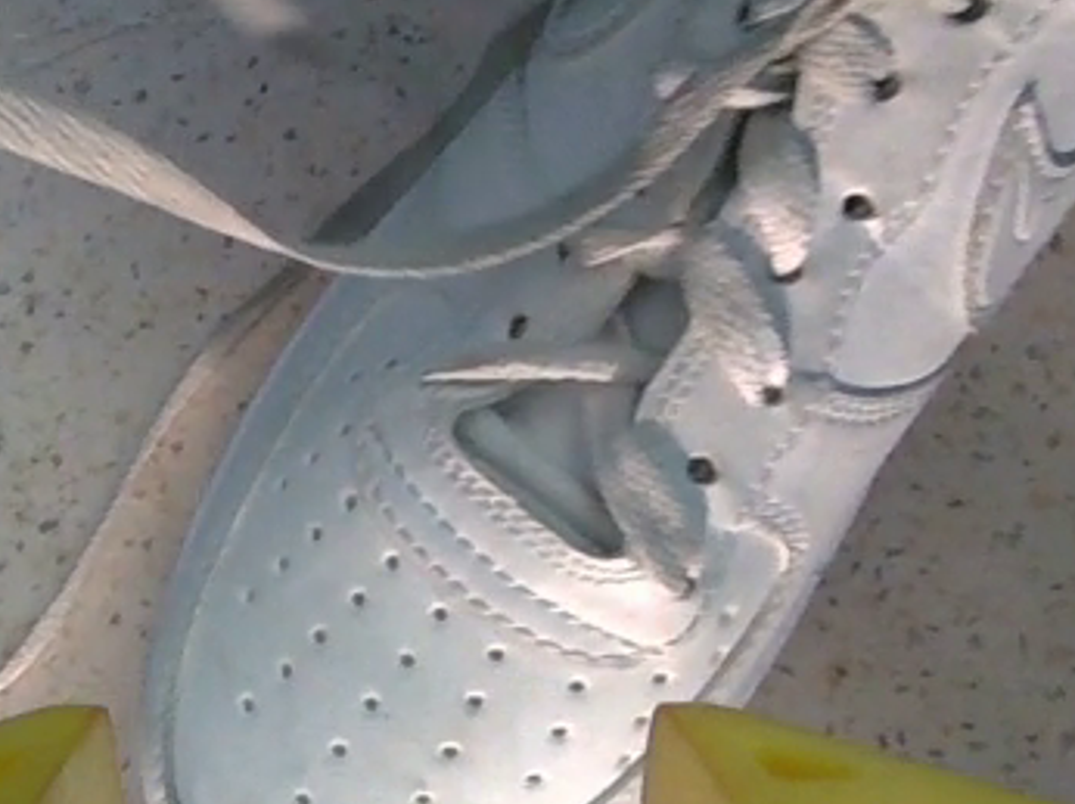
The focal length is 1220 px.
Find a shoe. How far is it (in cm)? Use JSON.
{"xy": [532, 498], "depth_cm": 16.1}
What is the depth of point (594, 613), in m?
0.157
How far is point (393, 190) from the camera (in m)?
0.253
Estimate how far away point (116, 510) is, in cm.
24.1
